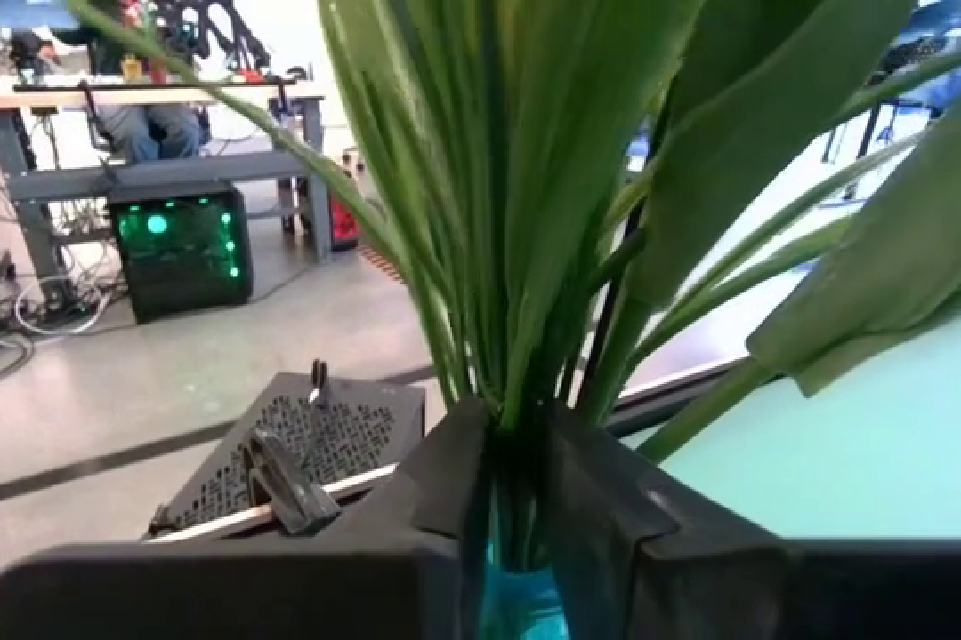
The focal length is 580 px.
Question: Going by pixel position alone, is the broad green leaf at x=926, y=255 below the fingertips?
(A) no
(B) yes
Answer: (A) no

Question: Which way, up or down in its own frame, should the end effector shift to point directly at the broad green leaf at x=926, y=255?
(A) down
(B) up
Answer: (B) up

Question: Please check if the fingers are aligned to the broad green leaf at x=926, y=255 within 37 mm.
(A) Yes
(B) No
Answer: (B) No

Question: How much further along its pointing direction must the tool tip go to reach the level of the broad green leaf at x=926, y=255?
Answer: 0.006 m

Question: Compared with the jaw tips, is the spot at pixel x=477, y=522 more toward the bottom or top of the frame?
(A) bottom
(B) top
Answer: (A) bottom

